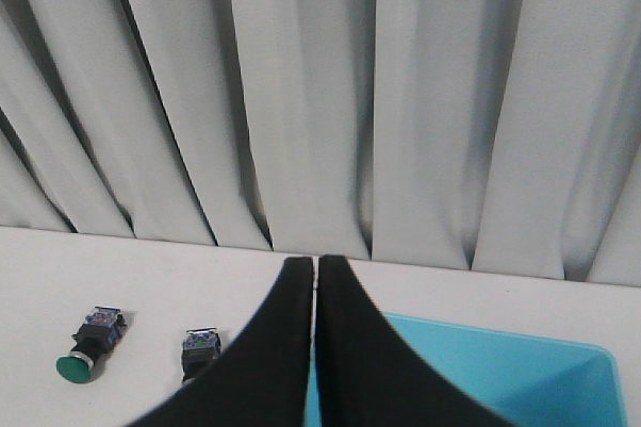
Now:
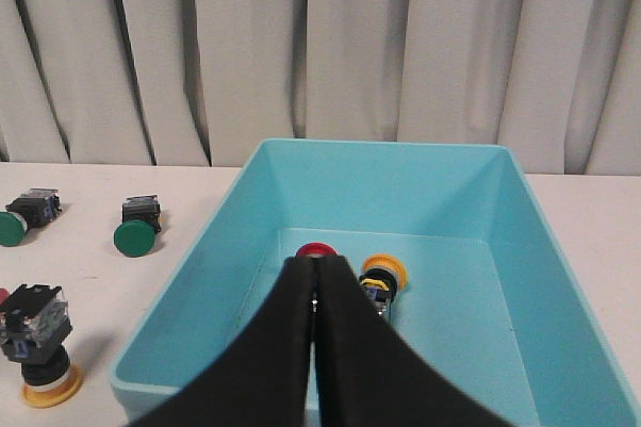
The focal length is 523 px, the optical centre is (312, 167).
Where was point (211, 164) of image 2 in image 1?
[273, 248]
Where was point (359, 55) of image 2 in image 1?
[434, 169]
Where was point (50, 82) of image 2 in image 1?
[105, 172]
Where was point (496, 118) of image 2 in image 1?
[601, 227]
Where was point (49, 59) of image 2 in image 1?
[100, 154]
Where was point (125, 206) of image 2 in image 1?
[185, 346]
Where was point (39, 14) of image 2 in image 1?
[84, 117]
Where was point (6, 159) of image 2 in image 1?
[74, 229]
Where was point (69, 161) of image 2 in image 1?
[134, 236]
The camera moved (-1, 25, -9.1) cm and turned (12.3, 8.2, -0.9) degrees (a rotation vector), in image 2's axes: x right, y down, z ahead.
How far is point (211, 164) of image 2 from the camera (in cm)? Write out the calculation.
Same point in image 1: (273, 248)
Lens distortion: small
Without the rotation = (273, 248) rotated by (-12.3, -8.2, 0.9) degrees = (189, 371)
Parallax in y = 371 - 164 = 207 px
Pixels from centre = 371 - 167 = 204 px
Depth = (focal length * move down - pixels from centre * move ahead) / parallax = (523 * 25 - 204 * (-9.1)) / 207 = (13075 - (-1856.4)) / 207 = 14931.4 / 207 = 72.1 cm
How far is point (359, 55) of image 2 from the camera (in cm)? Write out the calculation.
Same point in image 1: (434, 169)
Lens distortion: small
Without the rotation = (434, 169) rotated by (-12.3, -8.2, 0.9) degrees = (358, 283)
Parallax in y = 283 - 55 = 228 px
Pixels from centre = 283 - 167 = 116 px
Depth = (focal length * move down - pixels from centre * move ahead) / parallax = (523 * 25 - 116 * (-9.1)) / 228 = (13075 - (-1055.6)) / 228 = 14130.6 / 228 = 62.0 cm
